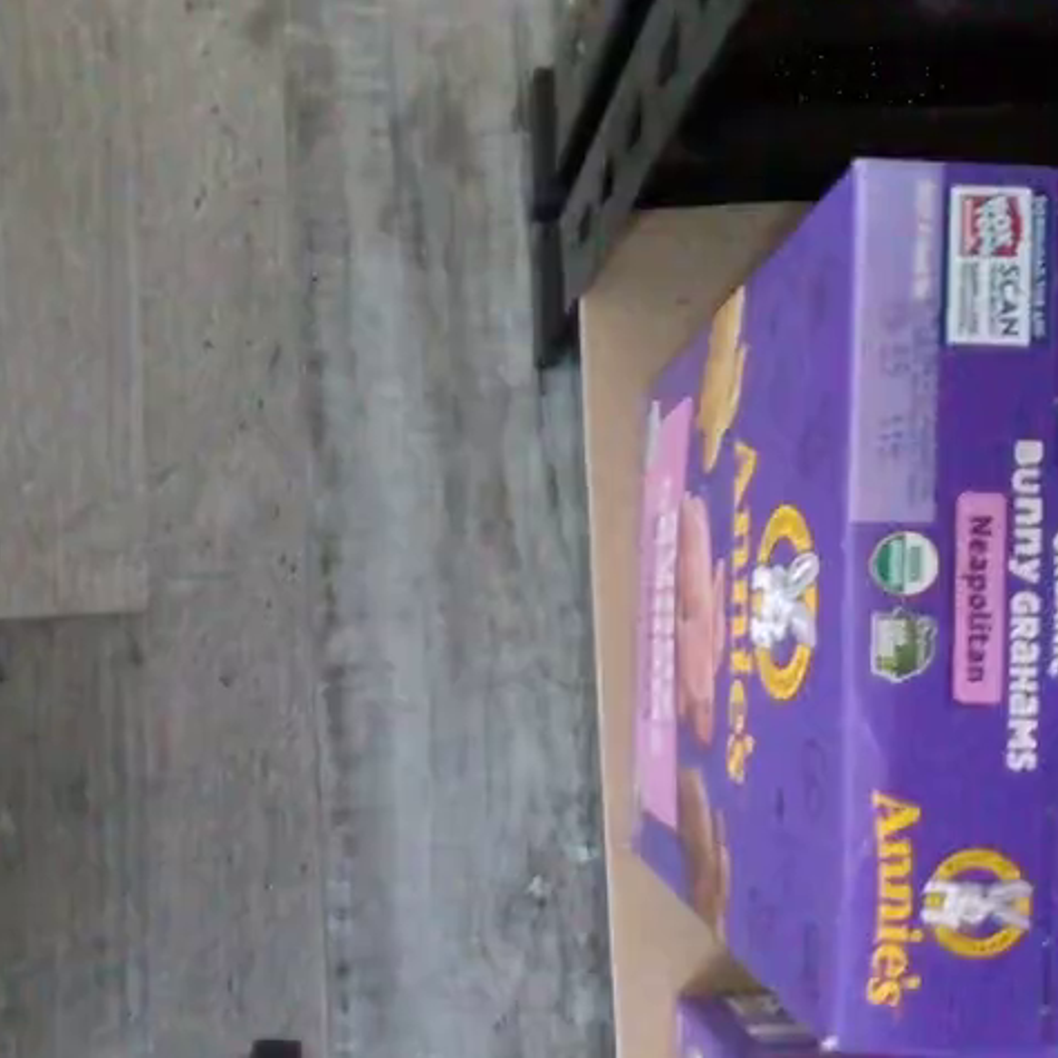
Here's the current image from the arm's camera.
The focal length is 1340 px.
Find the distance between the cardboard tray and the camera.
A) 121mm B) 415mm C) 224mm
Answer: B) 415mm
